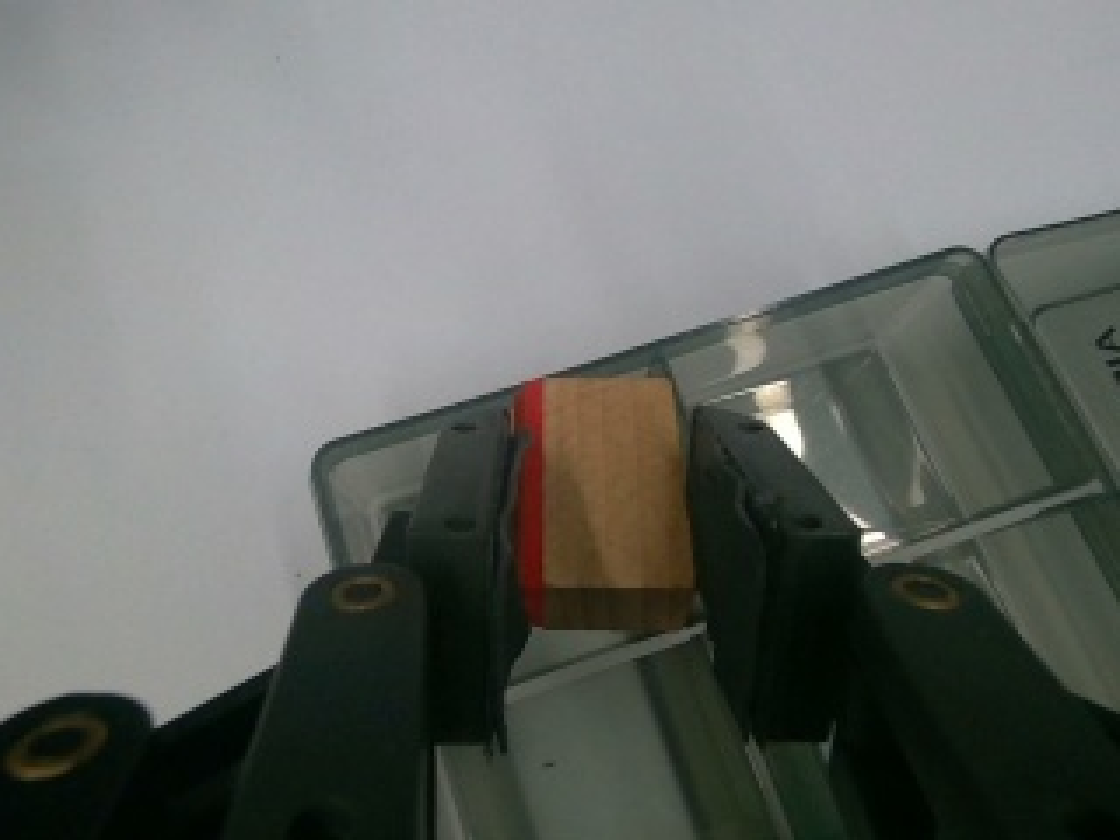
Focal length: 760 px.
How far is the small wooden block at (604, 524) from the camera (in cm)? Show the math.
True span ≈ 3.0 cm
Opposite edges: (598, 380), (610, 628)
Apparent span = sqrt((610 - 598)^2 + (628 - 380)^2) = 248 px
Depth = focal length * true span / apparent span = 760 * 3.0 / 248 = 9.2 cm
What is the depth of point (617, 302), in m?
0.186
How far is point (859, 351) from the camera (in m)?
0.180
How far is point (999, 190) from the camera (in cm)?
19.5
